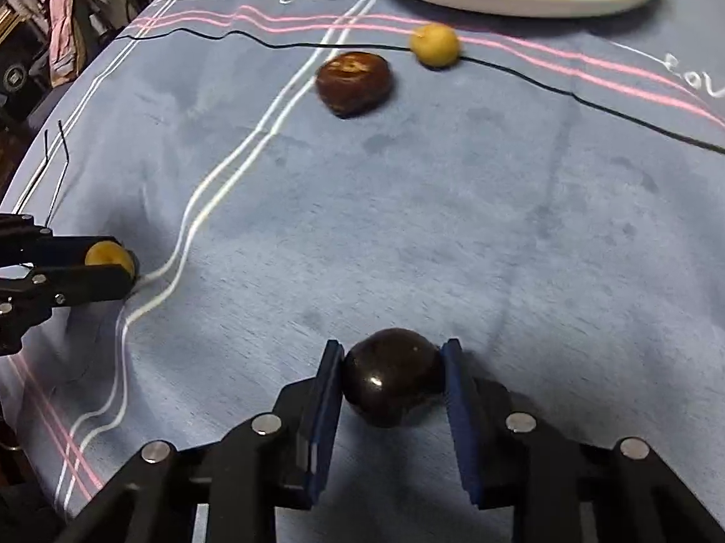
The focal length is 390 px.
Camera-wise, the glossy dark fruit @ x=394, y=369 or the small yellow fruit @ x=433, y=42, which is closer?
The glossy dark fruit
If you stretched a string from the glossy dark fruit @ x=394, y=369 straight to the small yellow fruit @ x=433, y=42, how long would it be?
About 16.9 cm
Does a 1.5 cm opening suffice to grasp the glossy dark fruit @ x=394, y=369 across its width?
No
